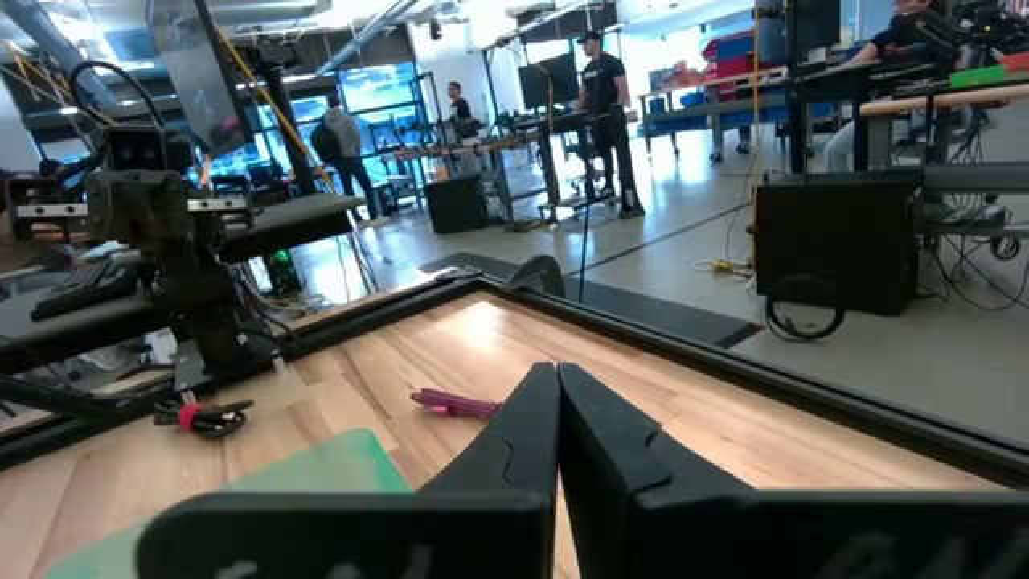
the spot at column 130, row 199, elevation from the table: 246 millimetres
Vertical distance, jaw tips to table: 199 millimetres
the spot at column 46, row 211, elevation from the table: 250 millimetres
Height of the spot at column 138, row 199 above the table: 244 millimetres
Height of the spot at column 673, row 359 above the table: 0 millimetres
